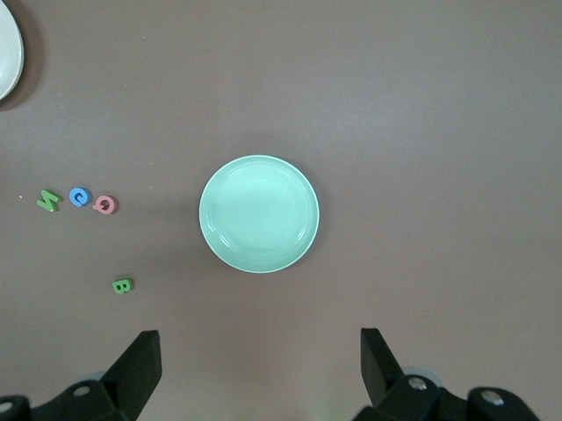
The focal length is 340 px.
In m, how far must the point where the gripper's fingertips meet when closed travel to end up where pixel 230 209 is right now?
0.431

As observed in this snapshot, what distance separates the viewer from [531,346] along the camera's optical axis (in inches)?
23.91

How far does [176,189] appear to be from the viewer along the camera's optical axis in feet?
1.915

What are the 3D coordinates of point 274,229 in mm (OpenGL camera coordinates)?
(-15, -30, -586)

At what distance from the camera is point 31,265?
0.619 metres

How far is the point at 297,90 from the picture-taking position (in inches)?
21.62

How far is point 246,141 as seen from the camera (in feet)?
1.858

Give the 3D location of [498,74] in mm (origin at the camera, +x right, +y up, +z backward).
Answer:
(341, 217, -533)

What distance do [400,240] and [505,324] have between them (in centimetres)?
24.9

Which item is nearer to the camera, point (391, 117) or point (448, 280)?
point (391, 117)

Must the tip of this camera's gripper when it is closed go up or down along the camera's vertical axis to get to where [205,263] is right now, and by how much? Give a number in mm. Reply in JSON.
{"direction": "down", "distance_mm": 32}

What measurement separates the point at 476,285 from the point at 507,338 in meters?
0.121

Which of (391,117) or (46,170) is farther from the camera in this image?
(46,170)

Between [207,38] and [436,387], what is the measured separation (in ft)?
1.889

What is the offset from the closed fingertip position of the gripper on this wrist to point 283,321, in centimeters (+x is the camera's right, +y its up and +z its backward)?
(1.1, -14.0, -45.4)

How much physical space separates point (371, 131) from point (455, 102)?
140mm

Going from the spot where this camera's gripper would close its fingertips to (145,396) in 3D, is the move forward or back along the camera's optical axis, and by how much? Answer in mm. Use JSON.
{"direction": "back", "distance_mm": 34}

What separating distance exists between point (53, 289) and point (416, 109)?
2.360ft

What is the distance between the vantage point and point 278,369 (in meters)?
0.635

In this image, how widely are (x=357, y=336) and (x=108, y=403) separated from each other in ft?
1.893

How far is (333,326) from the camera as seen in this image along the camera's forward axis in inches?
24.23

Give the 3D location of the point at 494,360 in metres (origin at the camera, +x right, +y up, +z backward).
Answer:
(0.387, -0.271, -0.615)

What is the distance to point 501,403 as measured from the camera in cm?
9.1

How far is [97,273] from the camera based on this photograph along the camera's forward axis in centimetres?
61.6
